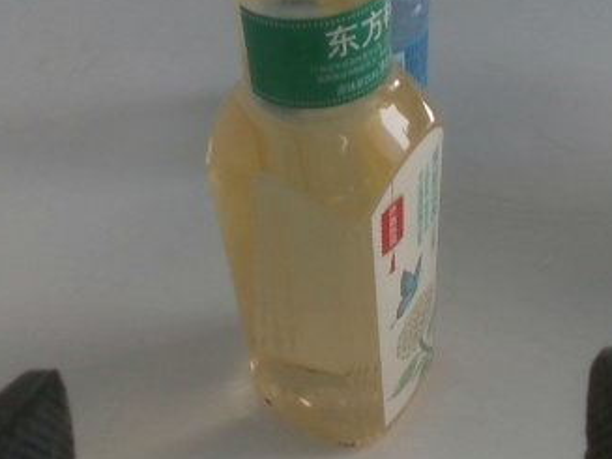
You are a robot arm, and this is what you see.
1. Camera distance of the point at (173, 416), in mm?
335 mm, roughly.
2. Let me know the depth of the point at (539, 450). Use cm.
That's 31.2 cm.
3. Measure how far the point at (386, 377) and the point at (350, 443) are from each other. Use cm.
Best guess: 3.6 cm.
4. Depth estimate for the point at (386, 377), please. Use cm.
About 29.8 cm from the camera.
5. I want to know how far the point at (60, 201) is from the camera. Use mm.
The point at (60, 201) sits about 433 mm away.
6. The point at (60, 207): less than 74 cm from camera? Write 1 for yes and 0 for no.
1
